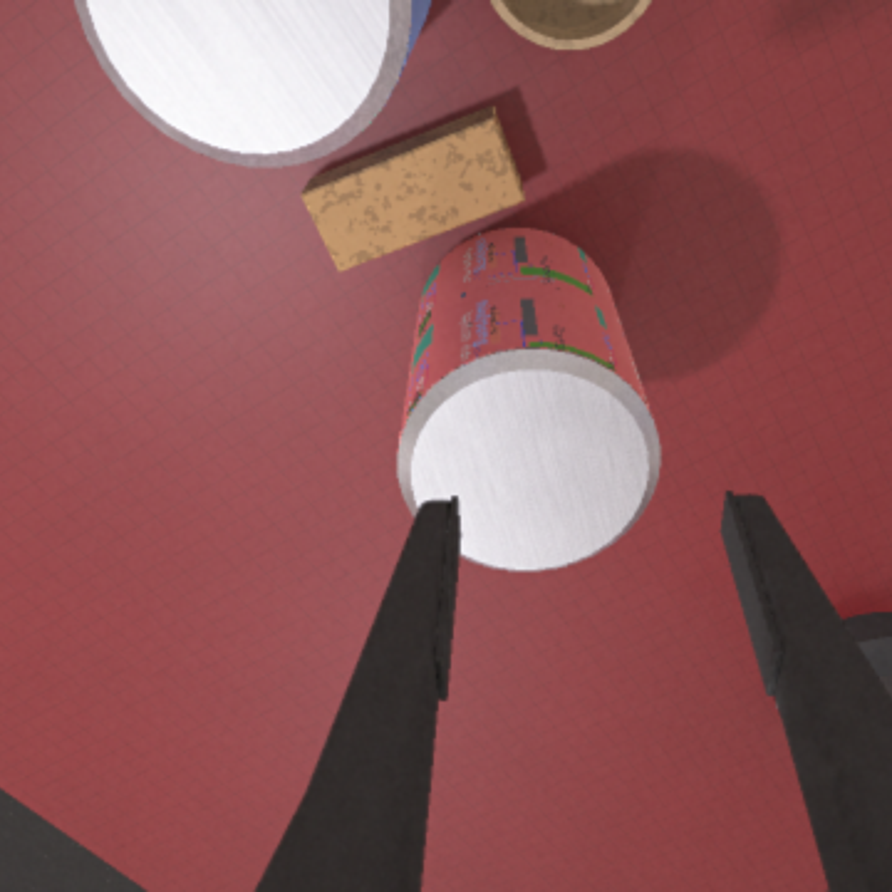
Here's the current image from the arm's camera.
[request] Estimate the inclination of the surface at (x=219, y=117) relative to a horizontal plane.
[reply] 0°
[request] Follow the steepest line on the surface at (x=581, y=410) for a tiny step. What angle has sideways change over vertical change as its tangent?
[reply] 90°
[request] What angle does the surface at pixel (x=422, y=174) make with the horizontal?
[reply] 0°
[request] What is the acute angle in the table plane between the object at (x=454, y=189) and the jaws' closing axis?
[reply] 19°
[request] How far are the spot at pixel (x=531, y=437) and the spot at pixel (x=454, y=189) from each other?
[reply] 0.10 m
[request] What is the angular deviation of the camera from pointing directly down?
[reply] 31°
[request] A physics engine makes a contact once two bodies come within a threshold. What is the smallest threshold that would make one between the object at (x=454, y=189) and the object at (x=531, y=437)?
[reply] 0.01 m
